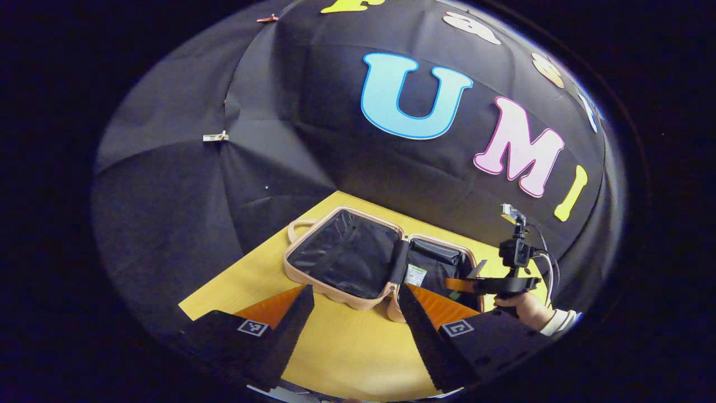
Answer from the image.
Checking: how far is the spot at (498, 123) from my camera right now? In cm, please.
36.0 cm.
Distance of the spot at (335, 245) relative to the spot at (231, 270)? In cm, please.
29.3 cm.
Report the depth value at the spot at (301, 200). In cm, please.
77.9 cm.
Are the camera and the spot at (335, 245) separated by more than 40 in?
No.
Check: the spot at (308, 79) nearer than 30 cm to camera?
No.
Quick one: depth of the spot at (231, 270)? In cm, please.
34.5 cm.
